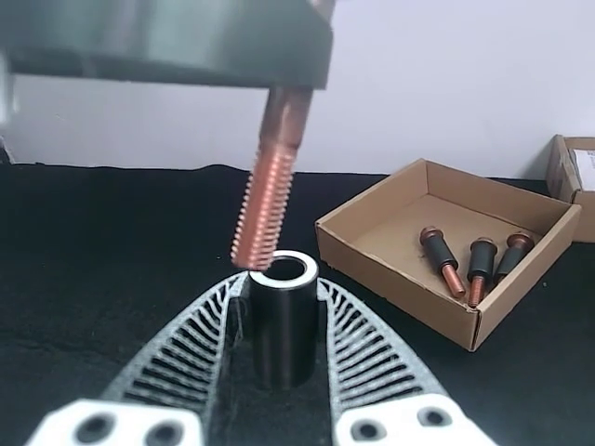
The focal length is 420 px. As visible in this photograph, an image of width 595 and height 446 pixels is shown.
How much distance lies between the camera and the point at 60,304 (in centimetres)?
40.6

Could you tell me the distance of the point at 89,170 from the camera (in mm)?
656

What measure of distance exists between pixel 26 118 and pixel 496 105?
640 millimetres

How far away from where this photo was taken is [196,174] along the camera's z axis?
0.593 metres

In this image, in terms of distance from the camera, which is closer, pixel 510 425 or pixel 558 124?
pixel 510 425

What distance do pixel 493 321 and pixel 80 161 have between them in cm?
60.8

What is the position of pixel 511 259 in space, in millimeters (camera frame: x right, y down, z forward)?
(169, 33, 328)

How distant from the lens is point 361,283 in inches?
13.73

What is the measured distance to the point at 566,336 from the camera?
291mm

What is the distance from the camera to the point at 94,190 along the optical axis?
595mm

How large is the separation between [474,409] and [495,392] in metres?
0.019

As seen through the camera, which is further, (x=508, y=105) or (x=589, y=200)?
(x=508, y=105)

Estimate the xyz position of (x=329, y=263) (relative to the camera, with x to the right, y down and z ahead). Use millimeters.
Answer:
(33, 41, 375)

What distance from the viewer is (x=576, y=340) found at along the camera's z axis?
0.944 feet

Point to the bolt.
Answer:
[270, 204]

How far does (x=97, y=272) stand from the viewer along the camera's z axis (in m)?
0.439

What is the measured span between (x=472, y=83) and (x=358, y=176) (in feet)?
0.528

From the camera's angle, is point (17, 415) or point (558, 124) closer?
point (17, 415)
